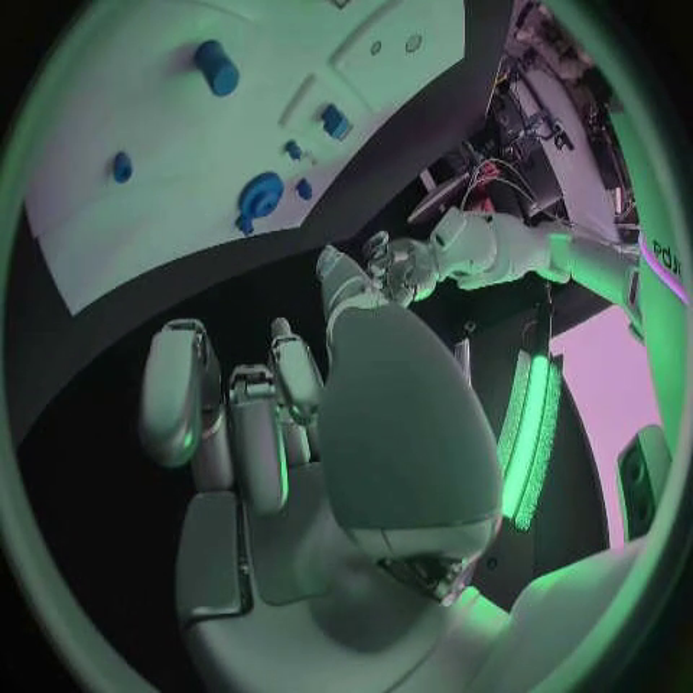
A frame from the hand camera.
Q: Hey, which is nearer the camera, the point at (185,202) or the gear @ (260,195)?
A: point at (185,202)
